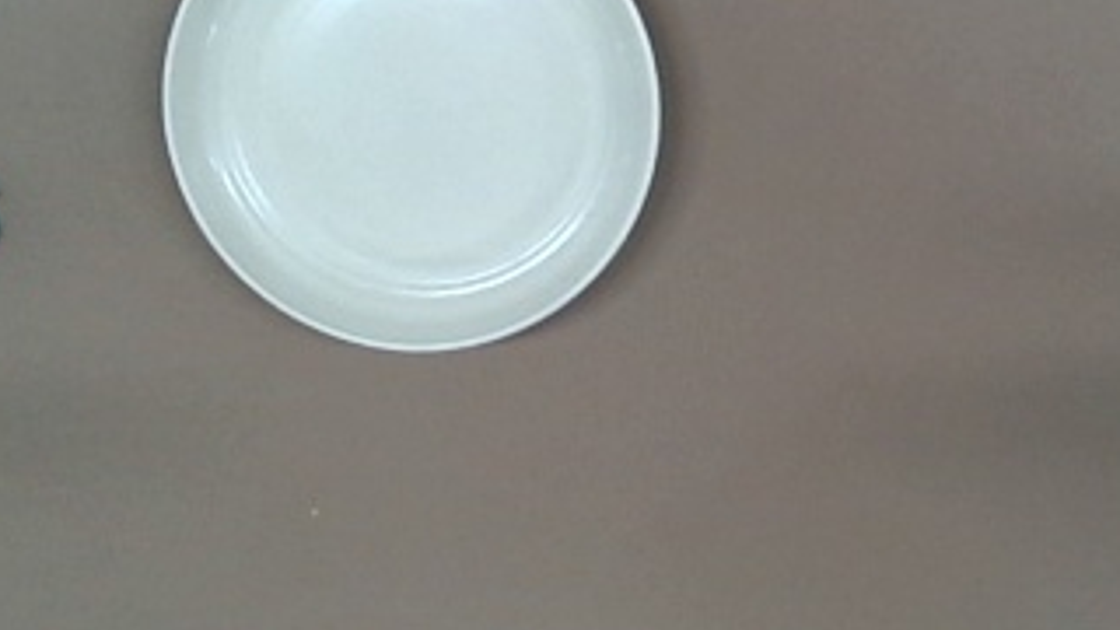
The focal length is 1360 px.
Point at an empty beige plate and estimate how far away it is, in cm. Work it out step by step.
Location: (411, 103)
Opposite edges: (162, 106), (663, 106)
Apparent size = 663 - 162 = 501 px
Real size ~ 20.0 cm
Distance = focal length * real size / apparent size = 1360 * 20.0 / 501 = 54.3 cm
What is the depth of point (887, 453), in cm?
59.3
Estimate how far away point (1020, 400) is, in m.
0.588
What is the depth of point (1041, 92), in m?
0.560
